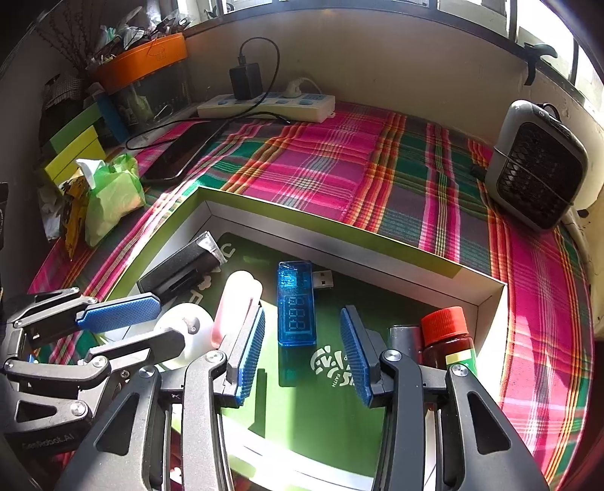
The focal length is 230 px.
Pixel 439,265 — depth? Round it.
5 inches.
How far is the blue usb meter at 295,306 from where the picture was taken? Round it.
5 inches.
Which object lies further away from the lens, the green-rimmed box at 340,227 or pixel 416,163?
Pixel 416,163.
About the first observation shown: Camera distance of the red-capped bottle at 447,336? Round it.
4 inches.
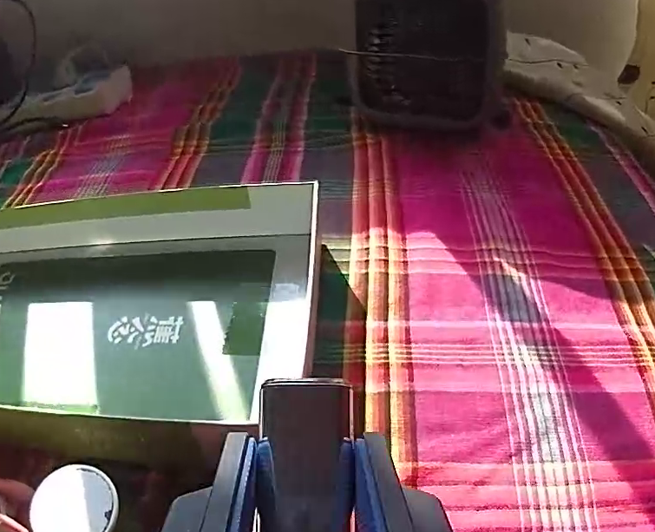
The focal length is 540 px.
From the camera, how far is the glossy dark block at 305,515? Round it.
4 inches.
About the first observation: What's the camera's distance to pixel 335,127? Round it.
11 inches.
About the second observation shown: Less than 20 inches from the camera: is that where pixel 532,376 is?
Yes.
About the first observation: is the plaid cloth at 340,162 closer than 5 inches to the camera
No.
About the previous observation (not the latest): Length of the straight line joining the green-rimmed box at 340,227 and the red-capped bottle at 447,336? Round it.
4 inches.
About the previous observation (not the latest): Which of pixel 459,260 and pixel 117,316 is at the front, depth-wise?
Pixel 117,316.
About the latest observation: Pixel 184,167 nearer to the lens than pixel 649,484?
No.
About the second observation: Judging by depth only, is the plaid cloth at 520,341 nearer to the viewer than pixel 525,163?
Yes.
